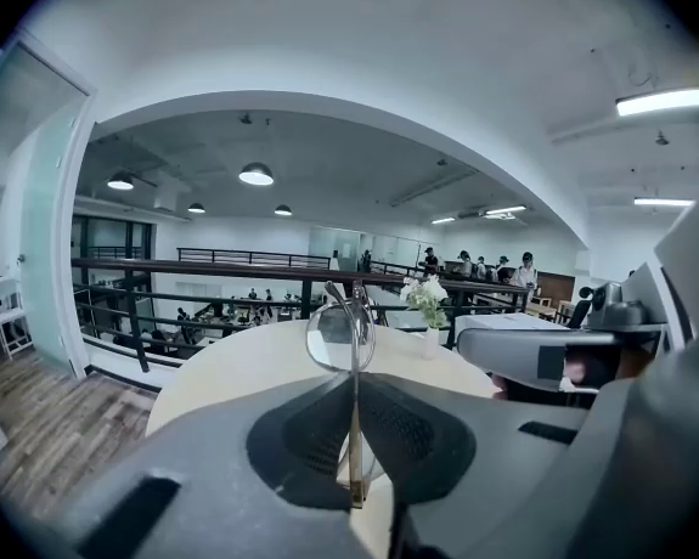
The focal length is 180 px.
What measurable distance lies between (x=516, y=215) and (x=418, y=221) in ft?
10.196

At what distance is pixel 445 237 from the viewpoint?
20.192 ft

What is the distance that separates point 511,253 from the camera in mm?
4069

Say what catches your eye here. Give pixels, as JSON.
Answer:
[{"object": "round lens", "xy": [334, 337]}]

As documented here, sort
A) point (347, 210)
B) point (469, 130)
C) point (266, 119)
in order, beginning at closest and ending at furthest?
point (469, 130)
point (266, 119)
point (347, 210)

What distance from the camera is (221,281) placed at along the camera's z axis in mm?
4853

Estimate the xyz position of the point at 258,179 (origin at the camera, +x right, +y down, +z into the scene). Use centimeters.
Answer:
(-126.6, -139.7, 223.2)

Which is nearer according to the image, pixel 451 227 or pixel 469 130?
pixel 469 130

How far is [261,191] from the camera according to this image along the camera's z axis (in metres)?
4.634

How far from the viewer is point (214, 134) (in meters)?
2.378

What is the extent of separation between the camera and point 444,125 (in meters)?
1.071

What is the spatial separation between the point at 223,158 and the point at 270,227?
7.505 feet

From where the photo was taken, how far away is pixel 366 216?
5.773m

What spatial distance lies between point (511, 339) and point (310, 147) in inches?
167.39

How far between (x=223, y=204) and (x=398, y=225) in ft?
17.822

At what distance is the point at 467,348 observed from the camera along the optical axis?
113 millimetres

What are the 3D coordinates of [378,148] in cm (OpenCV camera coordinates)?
(57.1, -259.0, 318.1)

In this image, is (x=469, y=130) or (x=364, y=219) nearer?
(x=469, y=130)
